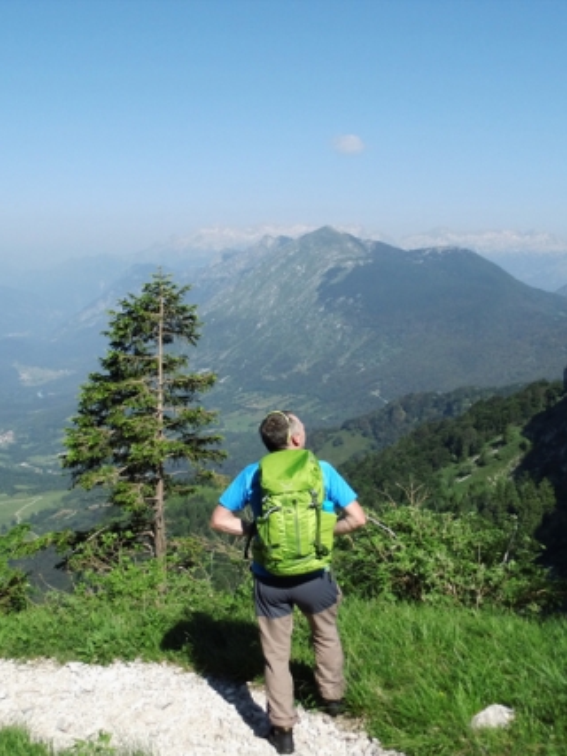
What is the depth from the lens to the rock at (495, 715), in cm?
428.1
